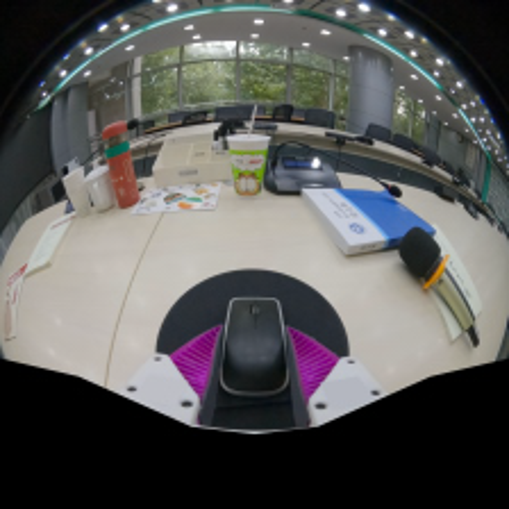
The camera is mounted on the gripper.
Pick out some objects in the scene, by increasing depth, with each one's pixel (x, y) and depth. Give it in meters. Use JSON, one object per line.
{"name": "round black mouse pad", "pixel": [203, 307], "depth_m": 0.222}
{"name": "red bottle", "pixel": [114, 137], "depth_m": 0.296}
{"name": "blue and white book", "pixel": [357, 221], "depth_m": 0.328}
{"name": "green and white cup", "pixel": [248, 153], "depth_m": 0.349}
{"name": "white mug", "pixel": [98, 185], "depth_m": 0.350}
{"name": "colorful sticker sheet", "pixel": [189, 196], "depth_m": 0.440}
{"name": "black chair", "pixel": [196, 117], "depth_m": 2.126}
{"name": "black chair", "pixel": [282, 112], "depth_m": 2.221}
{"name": "black chair", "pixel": [314, 117], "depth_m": 2.372}
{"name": "black chair", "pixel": [373, 130], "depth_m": 2.435}
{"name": "black chair", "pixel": [176, 117], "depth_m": 3.136}

